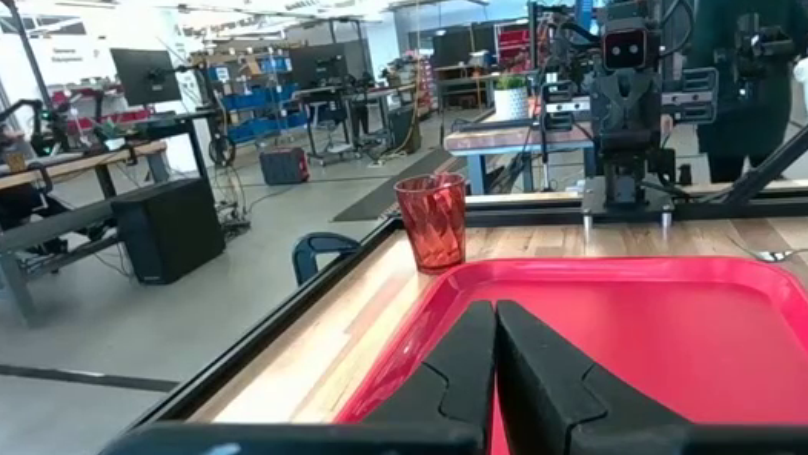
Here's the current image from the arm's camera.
(1) What's the move from fingertips to the tray seen at <705, 326>, per gripper axis?
a. 210mm right, 165mm up and 285mm forward
b. 210mm left, 165mm up and 285mm forward
c. 210mm left, 165mm down and 285mm forward
d. 210mm right, 165mm down and 285mm forward
Solution: d.
